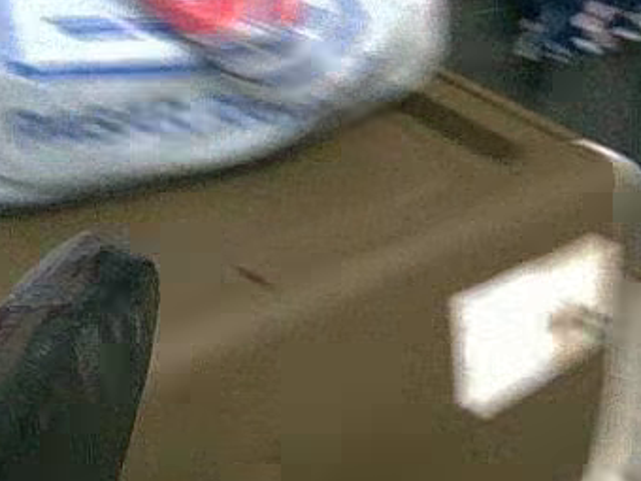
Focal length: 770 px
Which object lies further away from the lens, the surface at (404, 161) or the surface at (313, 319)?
the surface at (404, 161)
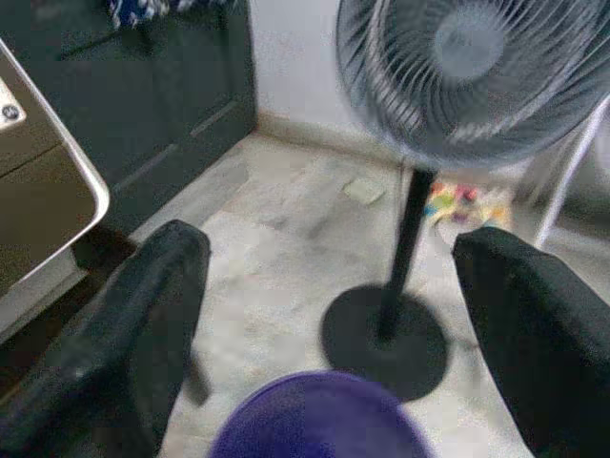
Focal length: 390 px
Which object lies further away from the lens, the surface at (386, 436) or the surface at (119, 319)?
the surface at (386, 436)
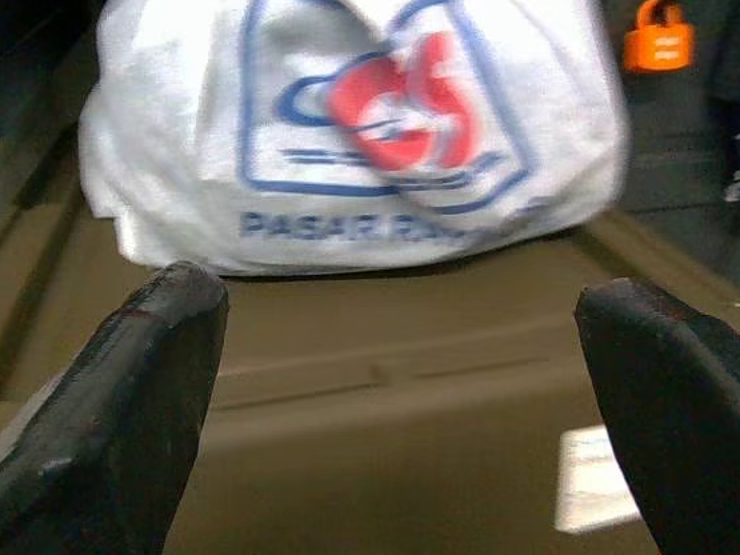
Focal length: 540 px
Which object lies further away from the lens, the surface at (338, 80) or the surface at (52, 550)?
the surface at (338, 80)
